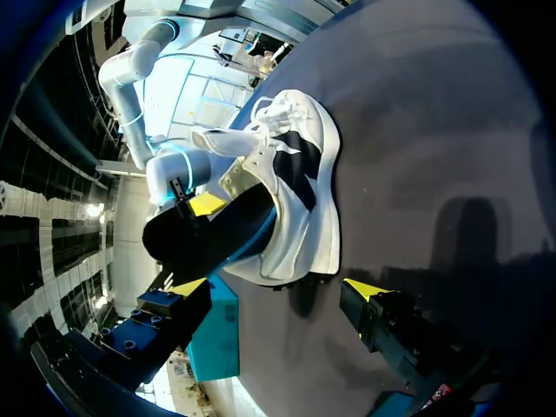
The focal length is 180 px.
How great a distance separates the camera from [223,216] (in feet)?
0.570

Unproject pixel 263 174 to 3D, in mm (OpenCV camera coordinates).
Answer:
(-12, -37, 173)

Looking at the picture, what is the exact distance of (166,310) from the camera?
0.192ft

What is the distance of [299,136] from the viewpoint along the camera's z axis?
0.202 m

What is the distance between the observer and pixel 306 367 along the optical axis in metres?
0.201

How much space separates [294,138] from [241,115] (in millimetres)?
532

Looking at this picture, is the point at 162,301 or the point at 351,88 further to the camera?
the point at 351,88

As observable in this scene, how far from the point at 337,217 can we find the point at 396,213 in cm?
7.1

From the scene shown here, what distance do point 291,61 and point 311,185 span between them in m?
0.388

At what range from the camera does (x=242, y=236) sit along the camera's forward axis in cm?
16.3

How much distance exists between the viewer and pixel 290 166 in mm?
186

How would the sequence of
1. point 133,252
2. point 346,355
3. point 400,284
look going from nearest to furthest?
point 400,284 → point 346,355 → point 133,252

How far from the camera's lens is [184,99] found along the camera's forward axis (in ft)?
9.049

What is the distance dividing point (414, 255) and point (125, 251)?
25.852 ft

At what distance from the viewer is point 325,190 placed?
0.205m

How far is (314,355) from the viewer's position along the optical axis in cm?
19.5

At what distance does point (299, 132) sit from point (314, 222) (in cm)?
10.9

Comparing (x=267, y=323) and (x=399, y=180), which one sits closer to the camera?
(x=399, y=180)

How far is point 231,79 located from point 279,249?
12.873ft

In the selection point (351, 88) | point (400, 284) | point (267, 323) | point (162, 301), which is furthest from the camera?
point (267, 323)

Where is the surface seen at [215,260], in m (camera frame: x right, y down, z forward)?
(-0.053, 0.041, 0.148)

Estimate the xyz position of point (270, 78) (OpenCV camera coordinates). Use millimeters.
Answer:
(-17, -395, 436)

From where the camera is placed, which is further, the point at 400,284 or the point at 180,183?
the point at 180,183
